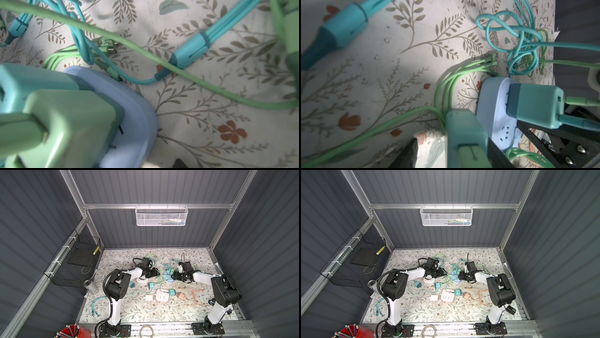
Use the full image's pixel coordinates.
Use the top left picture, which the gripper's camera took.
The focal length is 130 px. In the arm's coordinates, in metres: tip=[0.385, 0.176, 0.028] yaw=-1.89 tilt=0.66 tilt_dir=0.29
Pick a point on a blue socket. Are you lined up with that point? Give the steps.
Blue socket: pixel (134, 120)
Where the gripper would land if lowered vertically: (131, 165)
Error right in the image ≈ 0.007 m
Error up in the image ≈ 0.033 m
Image right, in the arm's axes = (cos(yaw), sin(yaw)) = (cos(-1.89), sin(-1.89)) = (-0.314, -0.949)
Image up, in the arm's axes = (-sin(yaw), cos(yaw)) = (0.949, -0.314)
Move = error right * image right + error up * image up = 0.007 * (-0.314, -0.949) + 0.033 * (0.949, -0.314) = (0.029, -0.017) m
New position = tip + move = (0.385, 0.176) + (0.029, -0.017) = (0.414, 0.159) m
Distance to move = sqrt(0.029^2 + (-0.017)^2) = 0.034 m
Lined up (within 0.02 m)? 0.034 >= 0.02, so no
